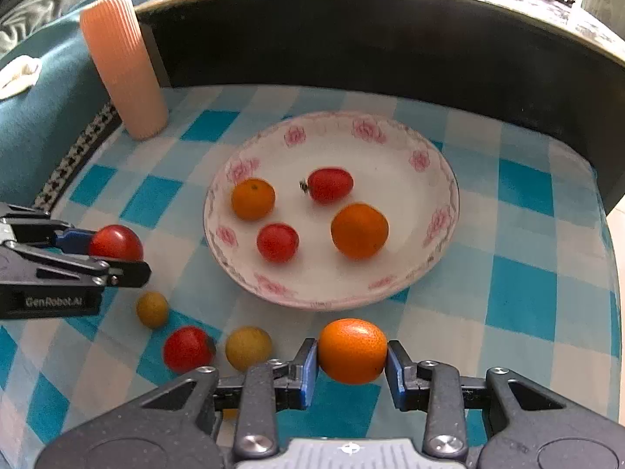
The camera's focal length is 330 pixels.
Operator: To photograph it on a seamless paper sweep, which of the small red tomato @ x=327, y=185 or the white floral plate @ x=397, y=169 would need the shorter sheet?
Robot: the small red tomato
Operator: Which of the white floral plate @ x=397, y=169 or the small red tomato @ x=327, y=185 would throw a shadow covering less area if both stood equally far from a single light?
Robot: the small red tomato
